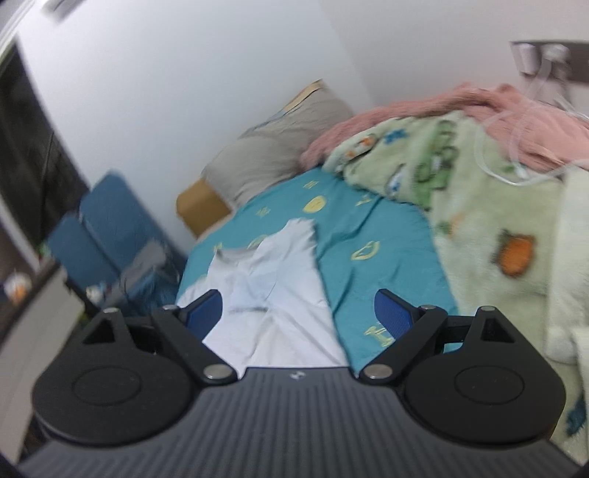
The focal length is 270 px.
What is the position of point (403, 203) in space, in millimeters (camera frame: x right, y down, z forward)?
(223, -59, 559)

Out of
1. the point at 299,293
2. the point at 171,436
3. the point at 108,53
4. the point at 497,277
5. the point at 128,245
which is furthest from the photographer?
the point at 128,245

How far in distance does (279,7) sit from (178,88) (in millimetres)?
612

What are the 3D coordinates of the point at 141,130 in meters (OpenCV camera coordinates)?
(-0.779, -0.495, 1.119)

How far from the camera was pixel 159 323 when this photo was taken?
0.08m

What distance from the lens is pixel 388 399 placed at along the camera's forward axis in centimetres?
4.6

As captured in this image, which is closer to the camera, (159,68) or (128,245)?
(159,68)

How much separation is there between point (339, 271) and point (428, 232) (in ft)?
0.58

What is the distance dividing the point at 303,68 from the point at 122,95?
89.5 cm

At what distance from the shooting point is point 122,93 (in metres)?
1.02

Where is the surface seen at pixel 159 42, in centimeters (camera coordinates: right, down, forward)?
(-66.7, -89.9, 94.6)

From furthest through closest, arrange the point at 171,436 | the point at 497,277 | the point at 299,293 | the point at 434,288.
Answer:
the point at 299,293
the point at 434,288
the point at 497,277
the point at 171,436

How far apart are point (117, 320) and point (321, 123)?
115.1 cm

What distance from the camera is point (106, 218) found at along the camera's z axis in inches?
48.13

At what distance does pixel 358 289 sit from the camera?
17.43 inches

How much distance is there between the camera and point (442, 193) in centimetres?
40.6

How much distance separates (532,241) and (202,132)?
4.211ft

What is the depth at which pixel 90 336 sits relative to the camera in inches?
2.37

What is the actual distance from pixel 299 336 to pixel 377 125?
1.839ft

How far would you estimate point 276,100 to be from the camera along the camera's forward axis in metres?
1.16

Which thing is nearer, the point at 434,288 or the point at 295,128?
the point at 434,288

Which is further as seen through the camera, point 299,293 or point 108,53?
point 108,53

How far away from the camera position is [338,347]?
0.35 meters
